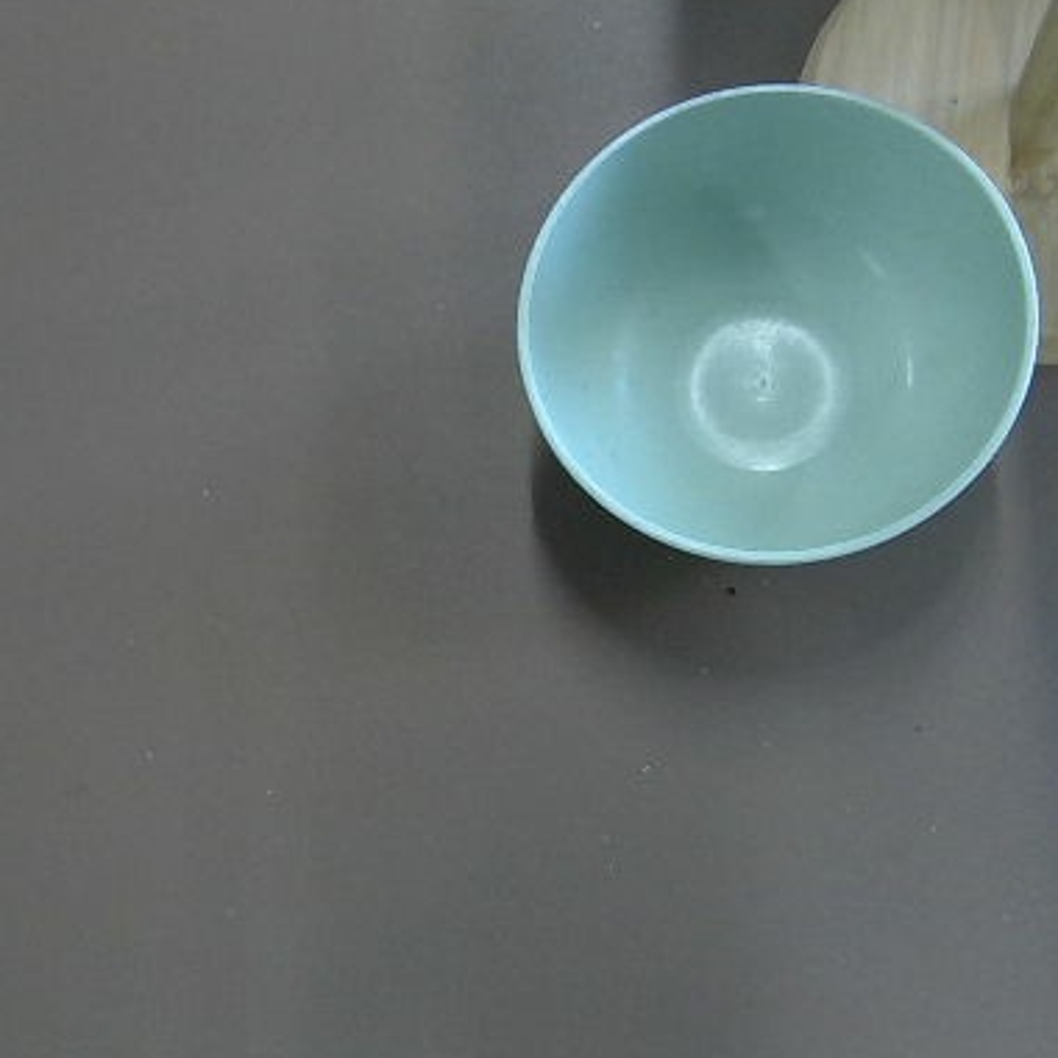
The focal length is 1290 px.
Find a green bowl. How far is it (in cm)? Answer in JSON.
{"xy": [780, 296], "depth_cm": 38.7}
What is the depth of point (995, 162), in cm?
38.6
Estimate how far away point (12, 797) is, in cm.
40.3
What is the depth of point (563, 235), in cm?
35.6
